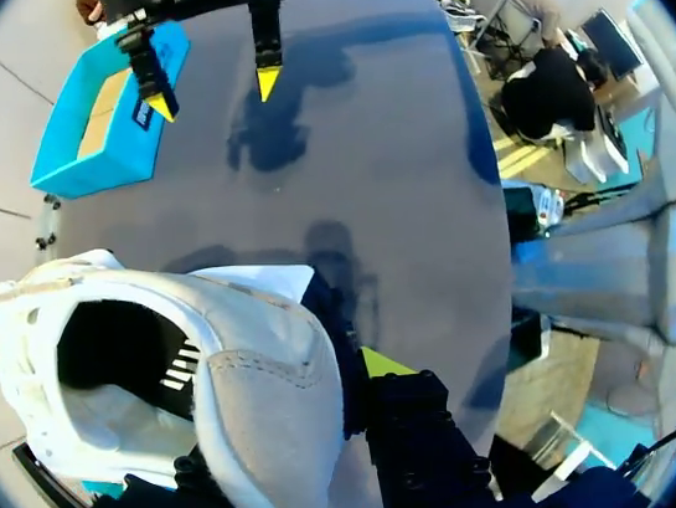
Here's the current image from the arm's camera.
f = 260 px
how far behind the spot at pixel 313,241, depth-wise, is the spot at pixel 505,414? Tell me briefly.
753 millimeters behind.
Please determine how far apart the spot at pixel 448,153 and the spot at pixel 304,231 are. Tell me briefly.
~283 millimeters
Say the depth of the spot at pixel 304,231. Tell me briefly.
I'd say 385 millimeters.
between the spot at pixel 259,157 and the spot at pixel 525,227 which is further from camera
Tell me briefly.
Looks like the spot at pixel 525,227.
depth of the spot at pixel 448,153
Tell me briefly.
The spot at pixel 448,153 sits about 408 millimeters away.
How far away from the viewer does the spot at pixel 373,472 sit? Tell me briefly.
That's 360 millimeters.
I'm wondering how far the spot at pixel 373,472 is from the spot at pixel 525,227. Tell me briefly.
I'd say 997 millimeters.
